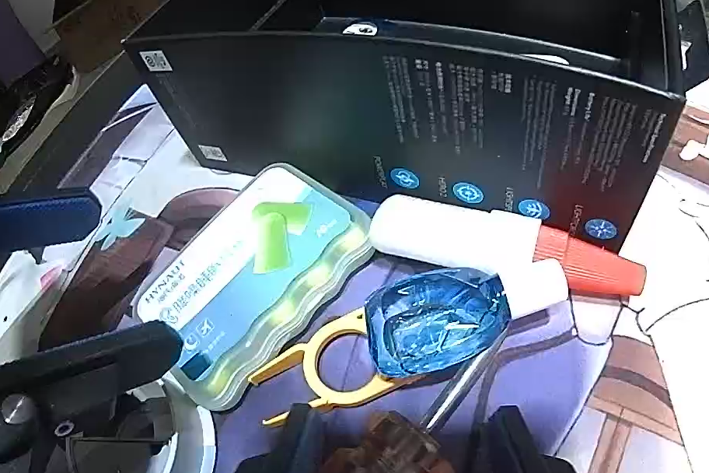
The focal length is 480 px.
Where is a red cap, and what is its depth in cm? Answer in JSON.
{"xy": [596, 272], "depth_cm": 13.0}
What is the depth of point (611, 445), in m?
0.124
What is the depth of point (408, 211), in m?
0.145
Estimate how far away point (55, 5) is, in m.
0.863
